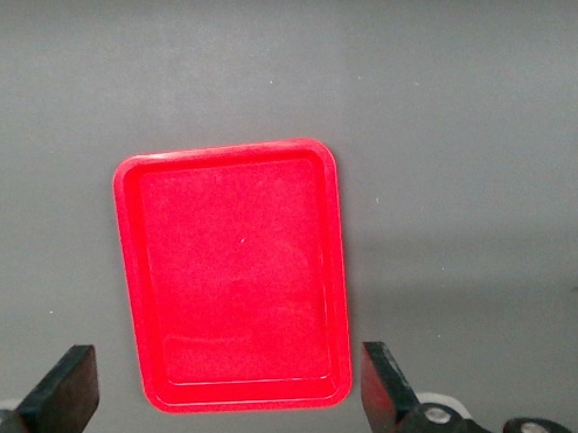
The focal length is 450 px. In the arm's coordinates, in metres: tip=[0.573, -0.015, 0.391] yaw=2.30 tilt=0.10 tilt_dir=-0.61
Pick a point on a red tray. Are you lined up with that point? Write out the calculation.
Red tray: pixel (230, 229)
Going straight down, the gripper lands at: (283, 216)
Offset right in the picture ≈ -0.066 m
Offset up in the picture ≈ -0.016 m
Picture right, in the arm's axes = (cos(yaw), sin(yaw)) = (cos(2.30), sin(2.30)) = (-0.666, 0.746)
Picture up, in the arm's axes = (-sin(yaw), cos(yaw)) = (-0.746, -0.666)
Move = offset right · picture right + offset up · picture up = -0.066 · (-0.666, 0.746) + (-0.016) · (-0.746, -0.666) = (0.056, -0.039) m
Target = tip + move = (0.573, -0.015) + (0.056, -0.039) = (0.629, -0.054) m
Length of the move = √(0.056² + (-0.039)²) = 0.068 m
Lined up (within 0.02 m)? 0.068 ≥ 0.02, so no
